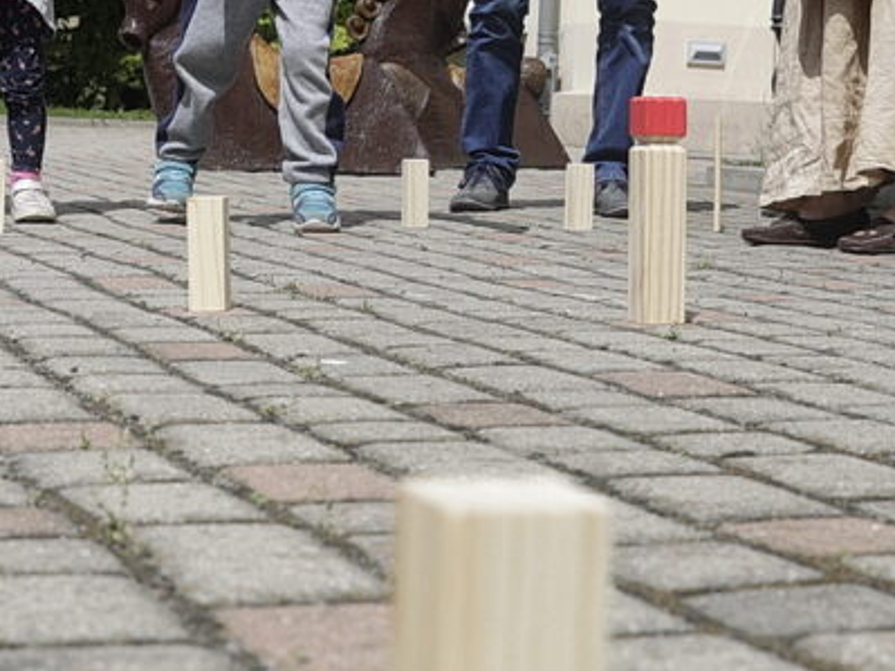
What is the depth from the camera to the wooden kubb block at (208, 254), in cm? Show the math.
Edges: (206, 194), (209, 313)
Physical size across the view ≈ 22.5 cm
Size in the image = √((209 − 206)² + (313 − 194)²) = 119 px
Focal length ≈ 2080 px
Distance = focal length × physical size ÷ size in the image = 2080 × 22.5 ÷ 119 = 393.3 cm
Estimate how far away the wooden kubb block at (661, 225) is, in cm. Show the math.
Edges: (657, 143), (656, 328)
Physical size across the view ≈ 34.7 cm
Size in the image = √((657 − 656)² + (328 − 143)²) = 185 px
Distance = focal length × physical size ÷ size in the image = 2080 × 34.7 ÷ 185 = 390.1 cm
